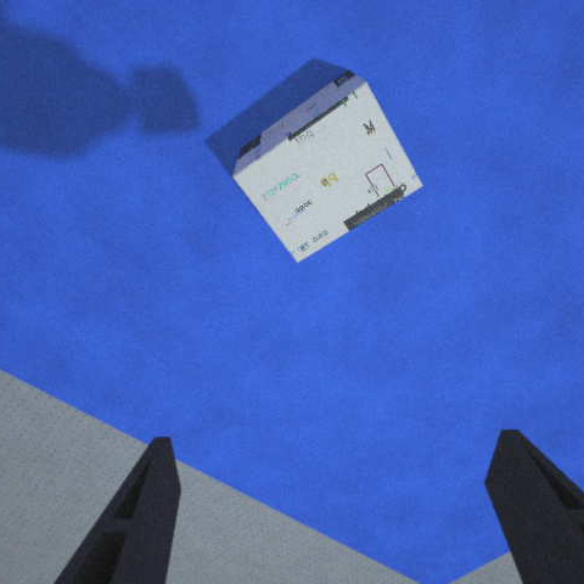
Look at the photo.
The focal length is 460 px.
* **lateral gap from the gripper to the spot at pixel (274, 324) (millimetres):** left by 15
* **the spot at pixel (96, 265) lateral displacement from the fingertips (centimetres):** left by 16.2
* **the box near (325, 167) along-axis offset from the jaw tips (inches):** 8.0
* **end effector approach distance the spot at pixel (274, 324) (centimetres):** 27.3
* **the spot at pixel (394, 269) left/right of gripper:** right
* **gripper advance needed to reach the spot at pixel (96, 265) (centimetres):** 27.4
